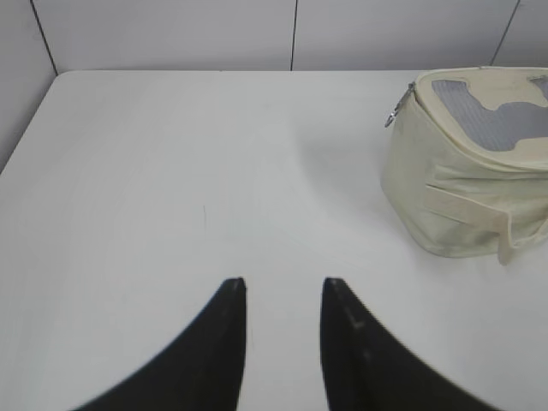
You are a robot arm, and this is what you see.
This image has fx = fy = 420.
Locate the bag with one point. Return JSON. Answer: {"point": [462, 188]}
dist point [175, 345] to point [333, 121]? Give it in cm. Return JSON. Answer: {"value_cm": 51.2}
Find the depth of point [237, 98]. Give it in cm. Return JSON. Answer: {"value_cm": 59.4}
